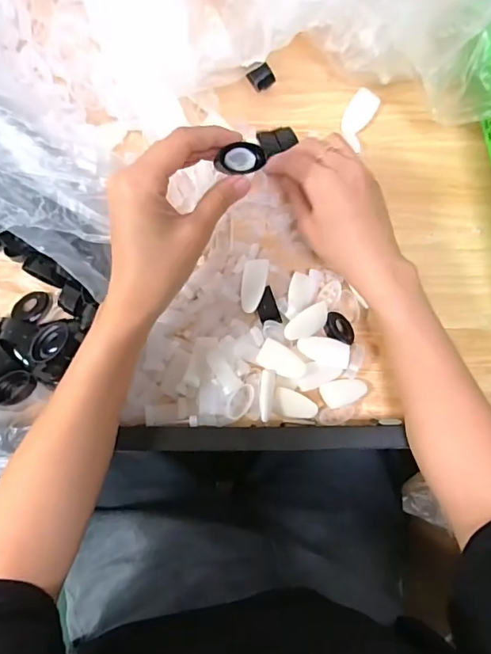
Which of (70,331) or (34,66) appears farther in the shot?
(34,66)

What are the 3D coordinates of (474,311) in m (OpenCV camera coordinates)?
(0.223, -0.013, 0.454)

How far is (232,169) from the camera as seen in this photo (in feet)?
1.092

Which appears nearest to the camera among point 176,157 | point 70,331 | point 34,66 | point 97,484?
point 176,157

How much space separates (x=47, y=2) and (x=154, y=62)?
0.365 ft

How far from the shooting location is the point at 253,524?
50.3 centimetres

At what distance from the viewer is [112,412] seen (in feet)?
1.087

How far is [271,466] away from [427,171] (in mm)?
355

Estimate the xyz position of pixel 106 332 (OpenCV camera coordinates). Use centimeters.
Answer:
(-9.3, 0.6, 31.9)

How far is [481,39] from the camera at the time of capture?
37.9 cm

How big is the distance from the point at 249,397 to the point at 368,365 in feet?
0.377

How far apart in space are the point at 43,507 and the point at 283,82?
1.402 feet

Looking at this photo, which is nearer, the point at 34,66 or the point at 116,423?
the point at 116,423

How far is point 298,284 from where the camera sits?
423 mm

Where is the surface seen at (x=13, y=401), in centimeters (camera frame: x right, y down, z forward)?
(-18.2, 6.0, 36.9)

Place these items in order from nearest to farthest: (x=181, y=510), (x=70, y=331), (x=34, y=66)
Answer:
(x=70, y=331) → (x=34, y=66) → (x=181, y=510)

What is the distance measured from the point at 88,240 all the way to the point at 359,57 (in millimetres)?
283

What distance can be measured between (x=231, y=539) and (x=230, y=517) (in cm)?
6.3

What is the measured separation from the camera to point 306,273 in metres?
0.431

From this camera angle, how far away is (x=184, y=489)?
500 mm

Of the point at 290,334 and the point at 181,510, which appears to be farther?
the point at 181,510

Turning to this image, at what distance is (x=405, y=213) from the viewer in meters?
0.461

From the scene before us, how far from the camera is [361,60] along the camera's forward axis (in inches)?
16.96
